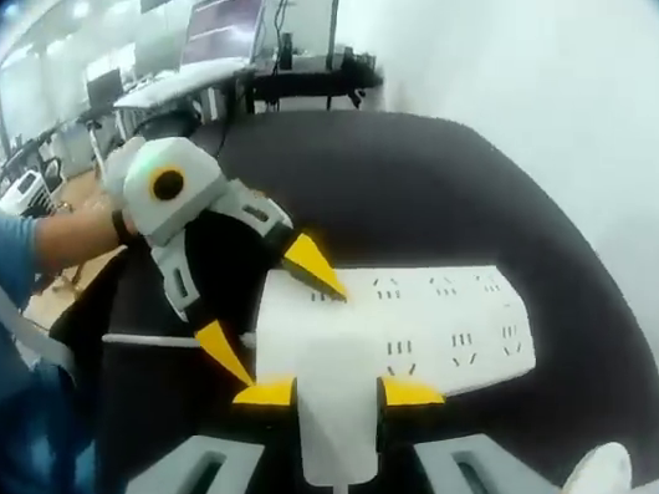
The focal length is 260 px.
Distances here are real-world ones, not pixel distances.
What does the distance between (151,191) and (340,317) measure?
0.493ft

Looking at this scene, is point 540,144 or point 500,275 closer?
point 500,275

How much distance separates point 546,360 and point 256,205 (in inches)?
11.39

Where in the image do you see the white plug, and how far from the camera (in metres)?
(335, 424), 0.116 metres

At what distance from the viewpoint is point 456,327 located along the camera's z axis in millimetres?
158

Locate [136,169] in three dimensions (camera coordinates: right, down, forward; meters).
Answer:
(-0.129, -0.053, 0.135)

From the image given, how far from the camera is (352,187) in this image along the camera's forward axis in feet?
1.072

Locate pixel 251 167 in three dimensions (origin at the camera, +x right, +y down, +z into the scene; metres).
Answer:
(-0.111, -0.114, 0.354)

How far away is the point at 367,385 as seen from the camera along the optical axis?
132mm

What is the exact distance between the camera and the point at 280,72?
3.479 ft

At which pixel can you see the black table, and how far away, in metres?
(461, 208), 0.316 metres

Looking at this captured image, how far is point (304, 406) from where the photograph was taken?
11.9 centimetres

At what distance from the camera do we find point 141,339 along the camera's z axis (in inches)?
6.18

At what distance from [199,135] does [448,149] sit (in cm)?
49.8

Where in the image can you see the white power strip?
(437, 319)

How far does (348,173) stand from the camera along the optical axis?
35.0cm

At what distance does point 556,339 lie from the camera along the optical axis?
179 mm

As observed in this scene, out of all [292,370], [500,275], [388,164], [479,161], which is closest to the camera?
[292,370]

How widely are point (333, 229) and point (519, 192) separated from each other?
0.363m

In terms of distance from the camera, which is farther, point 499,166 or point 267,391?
point 499,166
